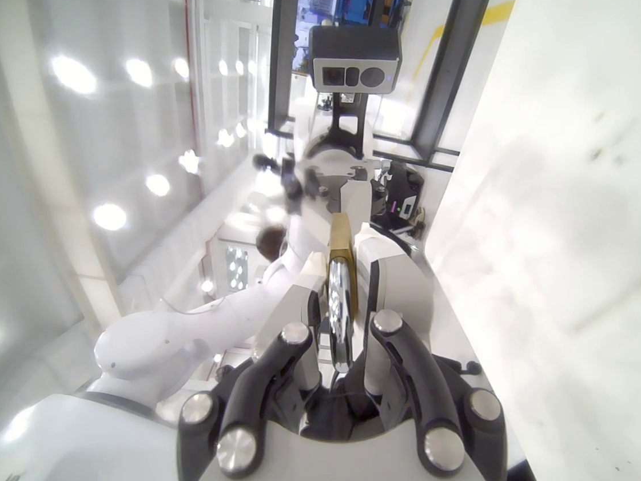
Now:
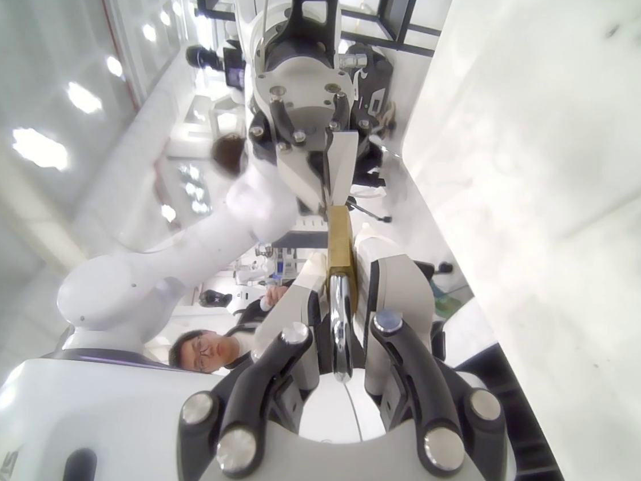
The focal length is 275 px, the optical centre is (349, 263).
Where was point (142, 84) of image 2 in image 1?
[211, 179]
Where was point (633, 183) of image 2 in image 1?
[628, 278]
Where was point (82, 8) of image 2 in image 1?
[176, 116]
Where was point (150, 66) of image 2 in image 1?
[221, 165]
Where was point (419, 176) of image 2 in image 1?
[440, 268]
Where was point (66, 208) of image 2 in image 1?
[118, 271]
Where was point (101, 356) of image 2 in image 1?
[119, 403]
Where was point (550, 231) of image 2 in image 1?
[560, 323]
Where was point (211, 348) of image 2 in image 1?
hidden
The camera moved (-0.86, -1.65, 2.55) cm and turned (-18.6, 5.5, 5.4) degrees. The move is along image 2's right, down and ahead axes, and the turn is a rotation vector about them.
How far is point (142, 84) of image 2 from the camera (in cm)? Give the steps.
Match in image 1: (211, 179)
Lens distortion: too large to triangulate
Estimated depth: about 397.7 cm
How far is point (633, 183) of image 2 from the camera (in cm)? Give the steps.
Match in image 1: (628, 278)
Lens distortion: too large to triangulate
Estimated depth: about 17.1 cm
